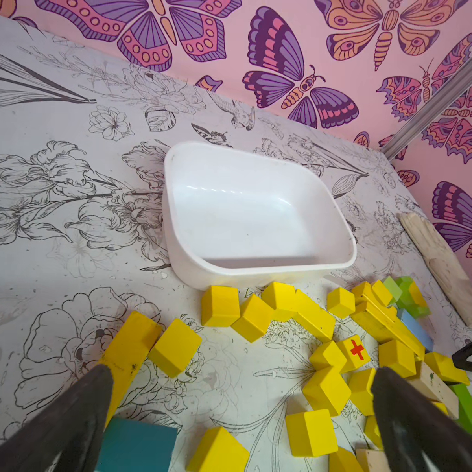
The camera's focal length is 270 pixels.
> A person stands opposite the camera, facing it. Is 'reach right from the teal block at x=137, y=445' the right advice for getting the green block at x=470, y=420? Format: JSON
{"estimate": "no"}
> Pulled directly away from the camera, would the teal block at x=137, y=445 lead the way ahead of the green block at x=470, y=420? Format: JSON
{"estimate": "no"}
> Which way would a fan aimed from the green block at x=470, y=420 at the yellow block at x=312, y=439 push the air, right or left as seen by the camera? Format: JSON
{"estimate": "left"}
> Which side of the photo is the teal block at x=137, y=445 on, left or right? Format: JSON
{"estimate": "left"}
> Is the sign of range_to(the teal block at x=137, y=445) minus range_to(the green block at x=470, y=420) negative or positive? Format: JSON
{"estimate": "negative"}
